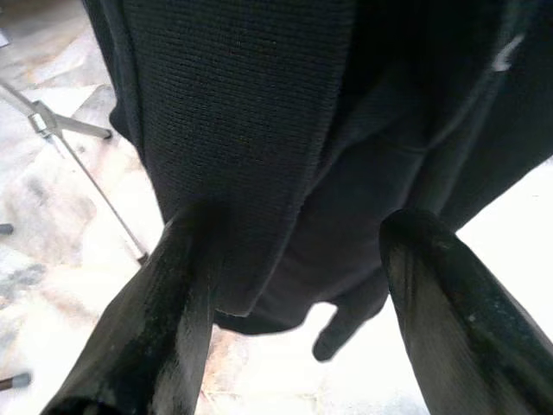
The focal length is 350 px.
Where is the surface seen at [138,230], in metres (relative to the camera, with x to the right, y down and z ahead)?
(-0.338, 0.050, 0.852)

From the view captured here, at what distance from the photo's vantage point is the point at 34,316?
0.78 meters

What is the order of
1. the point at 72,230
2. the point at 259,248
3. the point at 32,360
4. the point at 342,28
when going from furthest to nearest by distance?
the point at 72,230 > the point at 32,360 > the point at 259,248 > the point at 342,28

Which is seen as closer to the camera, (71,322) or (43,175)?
(71,322)

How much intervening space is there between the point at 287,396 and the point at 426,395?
681 mm

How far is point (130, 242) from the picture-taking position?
76.7 centimetres

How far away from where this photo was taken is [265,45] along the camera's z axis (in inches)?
2.76

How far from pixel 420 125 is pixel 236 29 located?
55mm

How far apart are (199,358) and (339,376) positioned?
26.81 inches

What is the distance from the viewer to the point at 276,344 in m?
0.71

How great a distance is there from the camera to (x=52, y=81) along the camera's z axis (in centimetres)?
116.0

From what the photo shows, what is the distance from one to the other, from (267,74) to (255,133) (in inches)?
0.56

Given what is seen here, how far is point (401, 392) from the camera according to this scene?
63.9 cm

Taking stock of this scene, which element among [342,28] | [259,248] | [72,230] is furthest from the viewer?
[72,230]

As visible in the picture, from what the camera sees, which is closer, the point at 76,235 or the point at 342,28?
the point at 342,28

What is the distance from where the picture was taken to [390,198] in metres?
0.12

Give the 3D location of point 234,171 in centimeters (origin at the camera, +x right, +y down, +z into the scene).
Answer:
(-1.1, -1.0, 9.0)

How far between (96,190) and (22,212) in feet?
1.16

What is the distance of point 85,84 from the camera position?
113.2cm

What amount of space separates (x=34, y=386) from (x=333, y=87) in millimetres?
918

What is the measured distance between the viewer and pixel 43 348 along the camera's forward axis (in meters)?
0.75

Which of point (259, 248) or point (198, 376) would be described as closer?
point (198, 376)

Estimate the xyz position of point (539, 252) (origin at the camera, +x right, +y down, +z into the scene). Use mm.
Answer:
(559, 89, 739)
